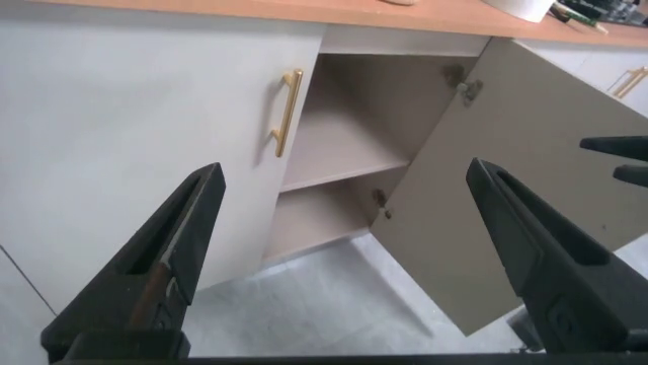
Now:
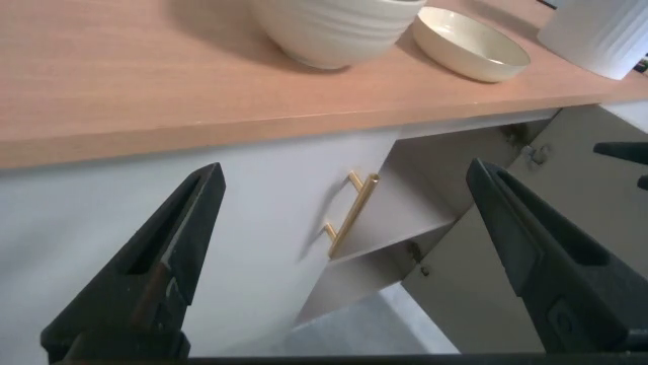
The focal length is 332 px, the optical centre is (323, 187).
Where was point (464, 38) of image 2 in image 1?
out of view
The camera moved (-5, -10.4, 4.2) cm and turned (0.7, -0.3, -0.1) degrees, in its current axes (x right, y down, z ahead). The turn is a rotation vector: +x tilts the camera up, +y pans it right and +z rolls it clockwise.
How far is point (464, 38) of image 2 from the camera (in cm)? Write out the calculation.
In image 1: out of view, so can't triangulate
Depth ≈ 45.7 cm
